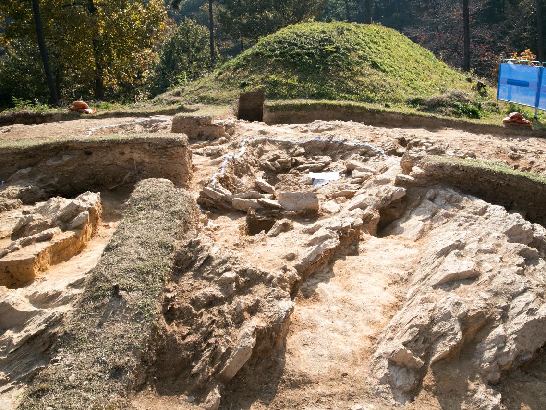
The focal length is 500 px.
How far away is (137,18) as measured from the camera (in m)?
18.3

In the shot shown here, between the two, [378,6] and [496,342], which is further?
[378,6]

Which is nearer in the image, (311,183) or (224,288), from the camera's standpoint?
(224,288)

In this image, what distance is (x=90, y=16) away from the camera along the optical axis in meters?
17.0

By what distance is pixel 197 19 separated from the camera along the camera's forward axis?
4916 centimetres

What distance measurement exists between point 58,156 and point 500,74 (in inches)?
504

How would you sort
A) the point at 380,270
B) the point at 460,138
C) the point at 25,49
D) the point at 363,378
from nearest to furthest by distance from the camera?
the point at 363,378, the point at 380,270, the point at 460,138, the point at 25,49

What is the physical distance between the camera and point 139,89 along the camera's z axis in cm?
2485

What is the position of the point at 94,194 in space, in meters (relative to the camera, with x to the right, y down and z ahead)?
(-2.75, -0.16, 7.74)

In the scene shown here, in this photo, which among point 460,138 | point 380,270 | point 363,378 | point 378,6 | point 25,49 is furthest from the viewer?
point 378,6

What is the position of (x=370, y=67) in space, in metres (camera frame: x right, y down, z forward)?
(3.46, -4.84, 17.46)

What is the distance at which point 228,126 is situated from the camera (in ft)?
40.0

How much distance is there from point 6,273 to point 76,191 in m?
2.99

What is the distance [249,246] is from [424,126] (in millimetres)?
8745

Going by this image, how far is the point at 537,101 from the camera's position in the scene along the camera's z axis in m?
13.2

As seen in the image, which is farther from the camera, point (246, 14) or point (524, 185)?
point (246, 14)

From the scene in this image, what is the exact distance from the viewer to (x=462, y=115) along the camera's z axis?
14.5m

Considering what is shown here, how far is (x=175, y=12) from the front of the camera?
175ft

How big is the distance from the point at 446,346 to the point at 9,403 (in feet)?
12.3

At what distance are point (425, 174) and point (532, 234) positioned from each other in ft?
7.39

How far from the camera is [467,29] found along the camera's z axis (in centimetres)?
2237

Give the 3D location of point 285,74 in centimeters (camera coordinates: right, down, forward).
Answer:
(40, -436, 1662)

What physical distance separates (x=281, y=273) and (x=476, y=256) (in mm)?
2295
